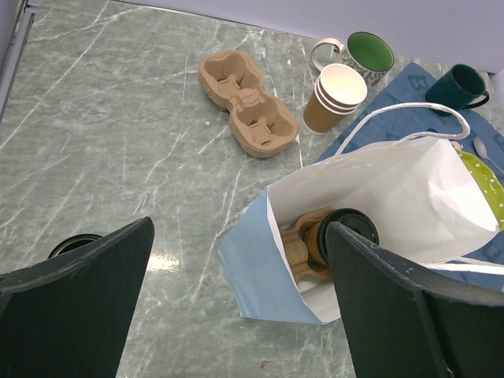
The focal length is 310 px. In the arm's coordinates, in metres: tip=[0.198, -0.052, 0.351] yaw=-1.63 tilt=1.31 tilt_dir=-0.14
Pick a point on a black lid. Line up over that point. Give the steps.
Black lid: pixel (350, 218)
Where the gripper would land: (186, 294)
Gap right in the picture ≈ 0.199 m
Gap up in the picture ≈ 0.092 m
Picture right, in the arm's axes = (cos(yaw), sin(yaw)) = (cos(-1.63), sin(-1.63)) = (-0.059, -0.998)
Picture up, in the arm's axes = (-sin(yaw), cos(yaw)) = (0.998, -0.059)
Move = gap right × picture right + gap up × picture up = 0.199 × (-0.059, -0.998) + 0.092 × (0.998, -0.059) = (0.080, -0.204) m
Target = tip + move = (0.198, -0.052) + (0.080, -0.204) = (0.278, -0.256) m
Length of the move = √(0.080² + (-0.204)²) = 0.219 m
Lined up to begin with (within 0.02 m)? 0.219 ≥ 0.02, so no
